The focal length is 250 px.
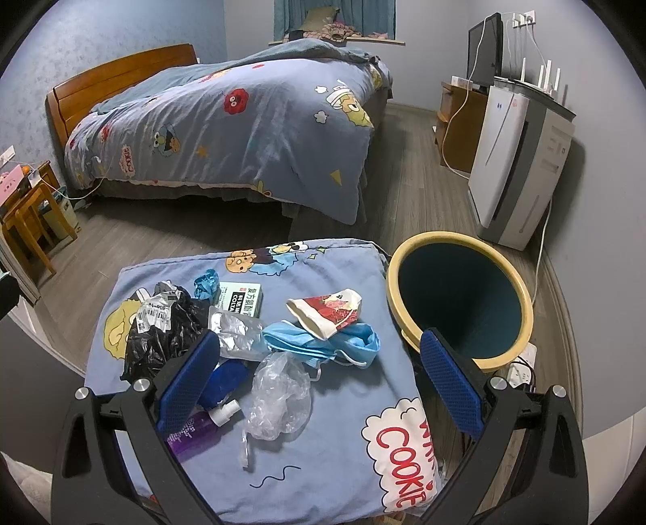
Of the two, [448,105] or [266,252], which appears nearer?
[266,252]

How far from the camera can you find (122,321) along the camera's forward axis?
32.8cm

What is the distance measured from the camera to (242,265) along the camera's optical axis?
0.414 metres

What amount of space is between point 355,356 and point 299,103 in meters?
0.523

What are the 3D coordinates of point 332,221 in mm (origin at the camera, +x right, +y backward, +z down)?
(39, -725, -128)

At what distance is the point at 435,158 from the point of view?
132.0cm

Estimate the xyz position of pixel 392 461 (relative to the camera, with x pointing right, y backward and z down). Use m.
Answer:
(0.078, -0.196, 0.211)

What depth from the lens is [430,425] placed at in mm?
403

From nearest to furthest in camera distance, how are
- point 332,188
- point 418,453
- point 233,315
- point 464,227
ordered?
point 418,453 → point 233,315 → point 332,188 → point 464,227

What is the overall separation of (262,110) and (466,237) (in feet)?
1.768

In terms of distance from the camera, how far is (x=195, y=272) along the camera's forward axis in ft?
1.319

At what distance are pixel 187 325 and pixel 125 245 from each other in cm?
91.1

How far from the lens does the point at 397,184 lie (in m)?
1.063

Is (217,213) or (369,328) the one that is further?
(217,213)

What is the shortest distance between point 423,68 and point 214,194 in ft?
9.074

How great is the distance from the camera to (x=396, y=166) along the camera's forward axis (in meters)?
1.200

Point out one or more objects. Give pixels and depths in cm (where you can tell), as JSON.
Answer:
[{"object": "red-and-white wrapper", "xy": [326, 309], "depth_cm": 29.0}, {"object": "clear crumpled plastic bag", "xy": [278, 397]}, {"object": "small blue wad", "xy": [206, 284], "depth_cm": 33.2}, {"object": "white appliance", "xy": [513, 160], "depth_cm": 55.9}, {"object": "bed", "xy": [226, 129], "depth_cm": 56.4}, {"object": "green-and-white medicine box", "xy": [242, 299], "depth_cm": 34.6}]

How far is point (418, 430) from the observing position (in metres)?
0.221
